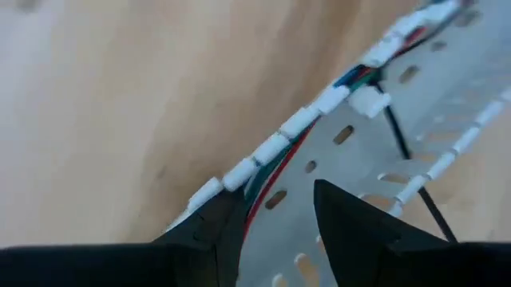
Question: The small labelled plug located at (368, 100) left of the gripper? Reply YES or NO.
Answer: NO

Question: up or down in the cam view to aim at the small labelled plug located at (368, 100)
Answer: Up

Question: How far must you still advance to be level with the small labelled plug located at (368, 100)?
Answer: Roughly 0.015 meters

